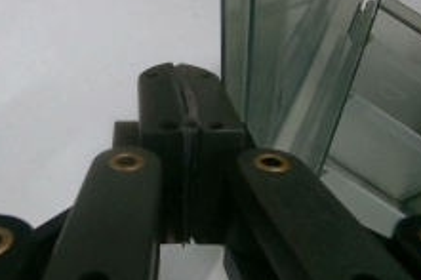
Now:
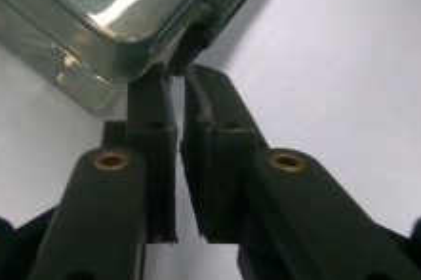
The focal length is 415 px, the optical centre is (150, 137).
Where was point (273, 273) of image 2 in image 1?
on the gripper
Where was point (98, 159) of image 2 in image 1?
on the gripper
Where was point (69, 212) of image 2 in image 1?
on the gripper
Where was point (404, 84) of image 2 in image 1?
out of view
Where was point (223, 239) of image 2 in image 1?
on the gripper
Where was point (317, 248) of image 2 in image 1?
on the gripper
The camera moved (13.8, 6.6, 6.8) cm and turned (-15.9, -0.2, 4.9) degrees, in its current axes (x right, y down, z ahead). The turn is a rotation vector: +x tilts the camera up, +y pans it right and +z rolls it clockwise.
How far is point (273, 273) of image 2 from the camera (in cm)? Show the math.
Same point in image 1: it moves with the camera, so can't triangulate
Estimated depth ≈ 7.3 cm
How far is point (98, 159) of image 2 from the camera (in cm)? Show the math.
Same point in image 1: it moves with the camera, so can't triangulate
Estimated depth ≈ 8.0 cm
